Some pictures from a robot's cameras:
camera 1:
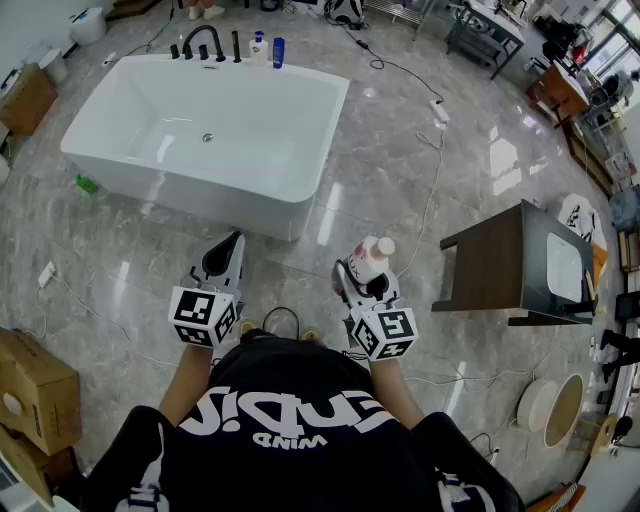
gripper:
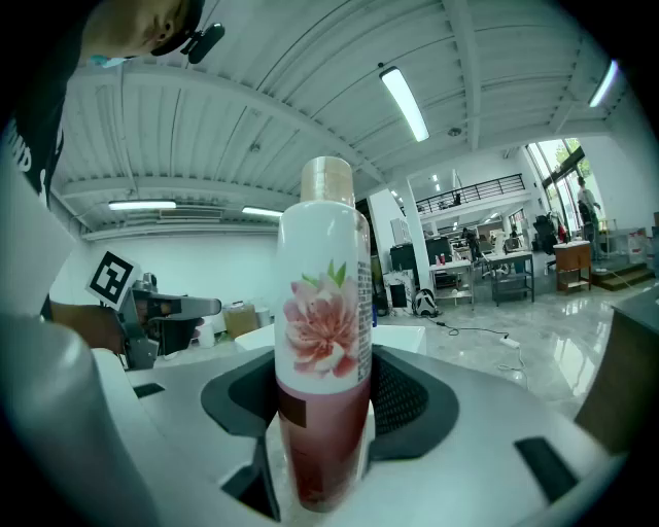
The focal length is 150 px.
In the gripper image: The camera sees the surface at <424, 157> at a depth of two hundred thirty-eight centimetres.
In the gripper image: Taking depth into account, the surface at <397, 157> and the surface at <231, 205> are three hundred forty-one centimetres apart.
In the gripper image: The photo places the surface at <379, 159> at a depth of two hundred forty-six centimetres.
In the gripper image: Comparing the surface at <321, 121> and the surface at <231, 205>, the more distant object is the surface at <231, 205>.
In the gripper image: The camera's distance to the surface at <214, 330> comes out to two hundred eighty-one centimetres.
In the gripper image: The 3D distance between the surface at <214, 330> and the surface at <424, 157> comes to five hundred sixty-three centimetres.
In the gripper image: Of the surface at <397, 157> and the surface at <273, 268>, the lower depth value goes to the surface at <397, 157>.
